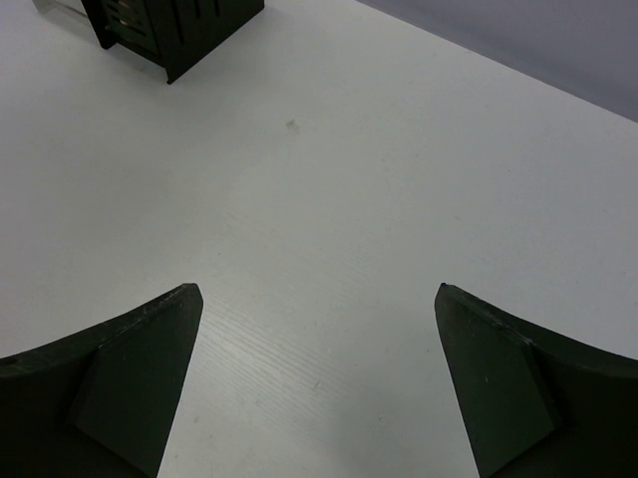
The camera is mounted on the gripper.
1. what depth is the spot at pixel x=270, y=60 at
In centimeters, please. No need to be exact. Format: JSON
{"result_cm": 48}
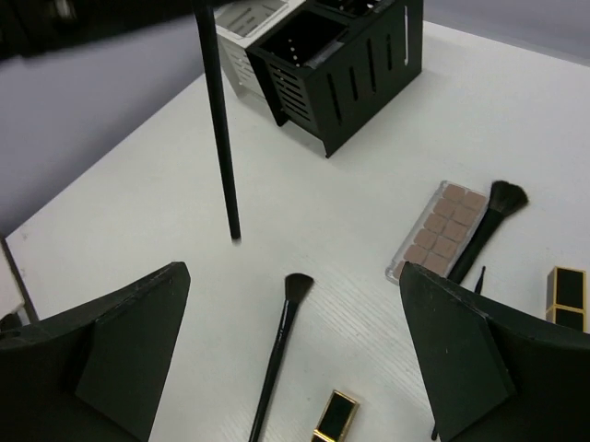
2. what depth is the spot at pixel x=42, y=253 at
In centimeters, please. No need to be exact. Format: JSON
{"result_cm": 53}
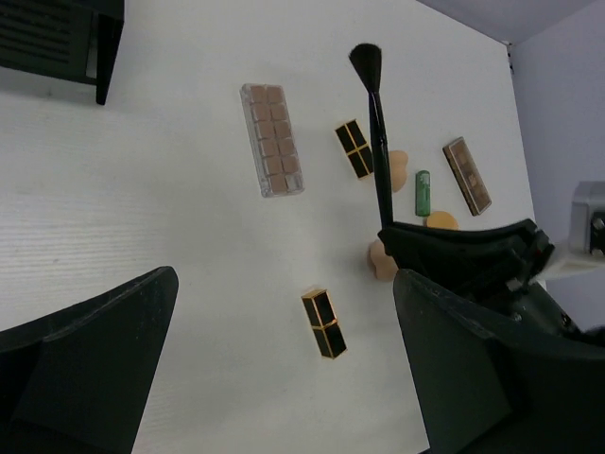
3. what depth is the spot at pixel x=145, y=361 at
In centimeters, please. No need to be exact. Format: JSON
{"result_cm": 12}
